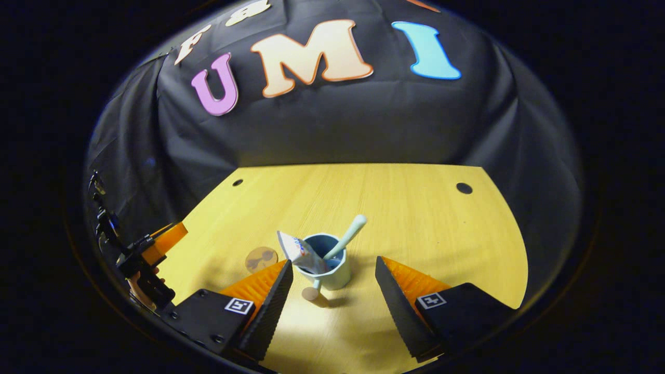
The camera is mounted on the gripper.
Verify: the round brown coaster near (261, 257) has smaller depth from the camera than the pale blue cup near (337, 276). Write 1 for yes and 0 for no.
0
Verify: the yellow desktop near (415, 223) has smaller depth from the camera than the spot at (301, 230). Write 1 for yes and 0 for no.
1
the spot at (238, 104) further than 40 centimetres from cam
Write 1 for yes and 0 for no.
1
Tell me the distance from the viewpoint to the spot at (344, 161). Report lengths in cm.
61.5
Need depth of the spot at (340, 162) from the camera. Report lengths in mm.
620
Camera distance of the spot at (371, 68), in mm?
366
